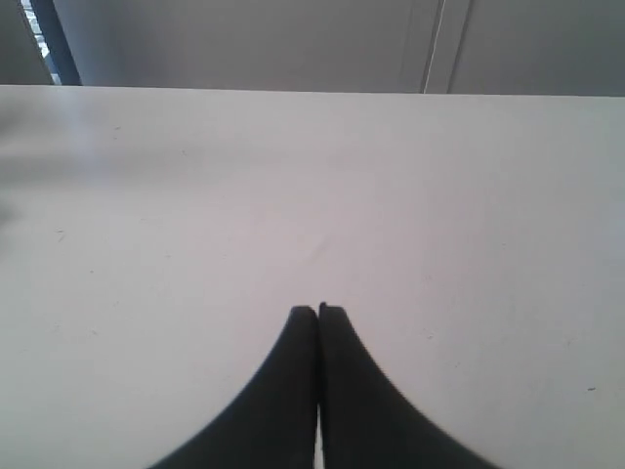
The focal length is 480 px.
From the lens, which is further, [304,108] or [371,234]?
[304,108]

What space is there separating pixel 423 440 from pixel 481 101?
725 millimetres

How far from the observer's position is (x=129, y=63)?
1.083 m

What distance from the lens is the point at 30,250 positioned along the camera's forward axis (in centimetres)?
48.1

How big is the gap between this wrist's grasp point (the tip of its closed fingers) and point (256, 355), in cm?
30.0

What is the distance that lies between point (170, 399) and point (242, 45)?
0.873 metres

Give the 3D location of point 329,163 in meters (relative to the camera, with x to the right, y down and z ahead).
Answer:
(0.023, -0.061, 0.598)

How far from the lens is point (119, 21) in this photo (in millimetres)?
1014

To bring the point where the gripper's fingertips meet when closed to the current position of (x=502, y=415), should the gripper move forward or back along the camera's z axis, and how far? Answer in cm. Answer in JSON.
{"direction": "forward", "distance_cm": 25.2}

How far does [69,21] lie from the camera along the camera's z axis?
100.6cm

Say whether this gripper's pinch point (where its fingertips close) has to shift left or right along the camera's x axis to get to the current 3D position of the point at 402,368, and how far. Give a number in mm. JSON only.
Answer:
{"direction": "right", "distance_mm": 74}

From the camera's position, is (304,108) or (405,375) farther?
(304,108)

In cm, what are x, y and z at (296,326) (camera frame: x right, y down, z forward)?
(-0.3, 2.4, 10.3)

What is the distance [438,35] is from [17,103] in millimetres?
843

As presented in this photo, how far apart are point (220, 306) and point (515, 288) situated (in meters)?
0.279

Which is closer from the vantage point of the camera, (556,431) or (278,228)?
(556,431)

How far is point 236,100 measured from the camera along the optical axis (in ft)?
2.301

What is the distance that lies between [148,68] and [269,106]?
1.776 ft

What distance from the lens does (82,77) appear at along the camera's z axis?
1103 millimetres

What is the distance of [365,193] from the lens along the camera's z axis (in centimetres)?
55.8

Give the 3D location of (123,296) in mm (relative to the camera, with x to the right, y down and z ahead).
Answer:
(-172, 77, 444)

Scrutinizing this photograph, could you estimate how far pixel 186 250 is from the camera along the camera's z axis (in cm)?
48.6

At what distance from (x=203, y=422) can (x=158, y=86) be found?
3.092 feet

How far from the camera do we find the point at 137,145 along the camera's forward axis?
0.613 m

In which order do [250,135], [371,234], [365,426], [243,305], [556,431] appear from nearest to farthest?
[365,426]
[556,431]
[243,305]
[371,234]
[250,135]

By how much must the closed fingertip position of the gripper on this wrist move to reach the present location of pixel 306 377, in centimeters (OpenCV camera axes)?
(-0.3, -0.4, -3.7)

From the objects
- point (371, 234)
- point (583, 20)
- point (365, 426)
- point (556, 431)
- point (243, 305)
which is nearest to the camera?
point (365, 426)
